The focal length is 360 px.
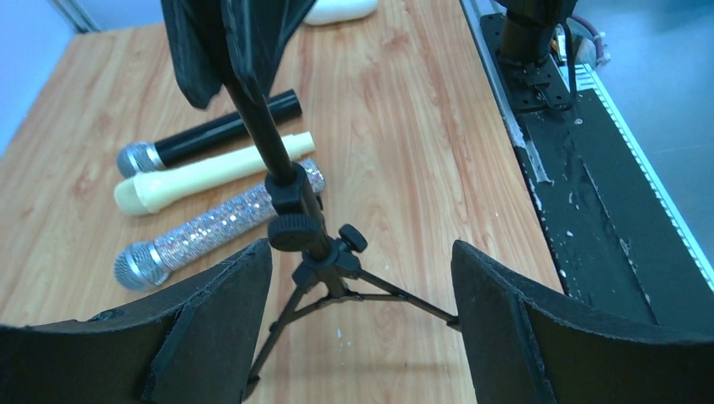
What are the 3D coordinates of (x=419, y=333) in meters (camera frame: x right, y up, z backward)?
(0.051, -0.117, -0.331)

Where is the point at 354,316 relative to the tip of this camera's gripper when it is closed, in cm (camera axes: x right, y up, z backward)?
(-0.7, -8.9, -19.7)

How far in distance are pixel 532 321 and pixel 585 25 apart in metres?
0.57

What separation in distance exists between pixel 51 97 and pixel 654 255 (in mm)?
848

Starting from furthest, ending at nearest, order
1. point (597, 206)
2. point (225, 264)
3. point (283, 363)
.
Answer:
point (597, 206)
point (283, 363)
point (225, 264)

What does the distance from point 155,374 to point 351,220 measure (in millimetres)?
338

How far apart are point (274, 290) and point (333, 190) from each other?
0.13m

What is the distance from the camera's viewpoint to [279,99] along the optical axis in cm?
46.8

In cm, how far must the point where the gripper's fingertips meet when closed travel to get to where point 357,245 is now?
8.4

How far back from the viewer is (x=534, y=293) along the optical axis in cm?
9.3

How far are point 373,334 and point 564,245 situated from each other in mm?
206

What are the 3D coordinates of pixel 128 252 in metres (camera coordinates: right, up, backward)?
(-0.233, -0.046, -0.357)

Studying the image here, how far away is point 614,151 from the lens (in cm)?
39.9

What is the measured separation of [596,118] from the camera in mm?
426

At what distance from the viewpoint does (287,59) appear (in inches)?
22.14

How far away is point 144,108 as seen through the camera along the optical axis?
21.35 inches

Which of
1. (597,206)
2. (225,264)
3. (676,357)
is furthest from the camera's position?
(597,206)

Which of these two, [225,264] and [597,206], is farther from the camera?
[597,206]

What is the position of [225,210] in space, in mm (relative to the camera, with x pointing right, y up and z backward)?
(-145, -6, -381)

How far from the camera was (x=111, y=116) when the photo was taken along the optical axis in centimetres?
54.2

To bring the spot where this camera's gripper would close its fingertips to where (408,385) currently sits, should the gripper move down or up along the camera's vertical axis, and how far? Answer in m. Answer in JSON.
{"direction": "down", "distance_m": 0.137}

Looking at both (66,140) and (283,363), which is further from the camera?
(66,140)

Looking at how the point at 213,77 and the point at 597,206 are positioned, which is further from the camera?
the point at 597,206

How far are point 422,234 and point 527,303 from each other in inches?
11.71

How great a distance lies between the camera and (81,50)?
0.65 m

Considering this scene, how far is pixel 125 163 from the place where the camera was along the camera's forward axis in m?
0.43

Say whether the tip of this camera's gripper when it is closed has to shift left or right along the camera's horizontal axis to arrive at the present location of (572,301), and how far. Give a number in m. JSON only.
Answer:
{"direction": "right", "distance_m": 0.053}
